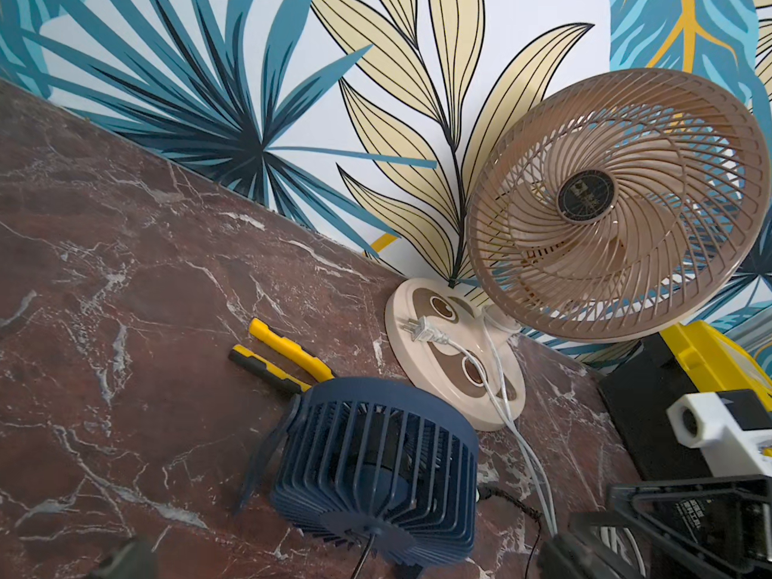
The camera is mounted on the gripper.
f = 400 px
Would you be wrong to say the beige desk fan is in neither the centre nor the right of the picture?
yes
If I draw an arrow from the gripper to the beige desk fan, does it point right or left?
right
